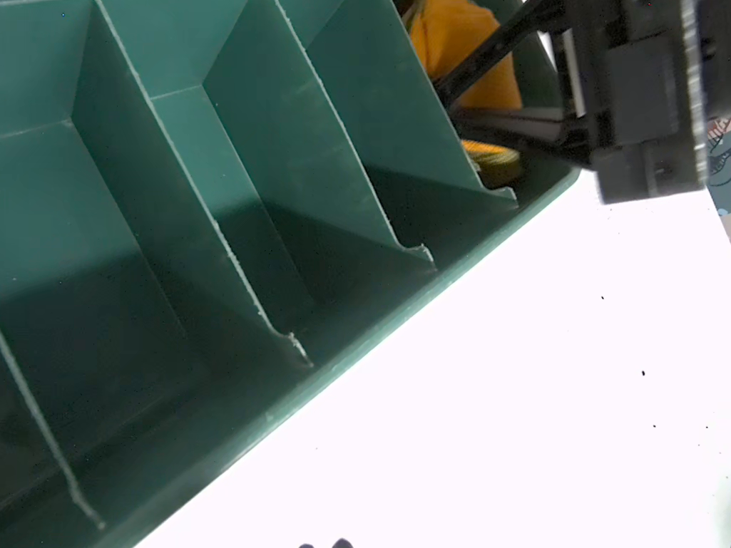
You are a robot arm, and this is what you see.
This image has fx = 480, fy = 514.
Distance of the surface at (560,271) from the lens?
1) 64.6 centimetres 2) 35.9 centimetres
2)
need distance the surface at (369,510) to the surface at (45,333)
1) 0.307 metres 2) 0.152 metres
2)
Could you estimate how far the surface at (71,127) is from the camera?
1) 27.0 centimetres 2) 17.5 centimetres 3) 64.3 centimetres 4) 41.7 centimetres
2)
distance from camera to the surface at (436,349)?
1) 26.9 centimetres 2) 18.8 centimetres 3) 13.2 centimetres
1)
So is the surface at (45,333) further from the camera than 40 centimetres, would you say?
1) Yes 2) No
2)
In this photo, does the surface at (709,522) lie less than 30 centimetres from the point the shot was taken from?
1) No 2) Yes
1)
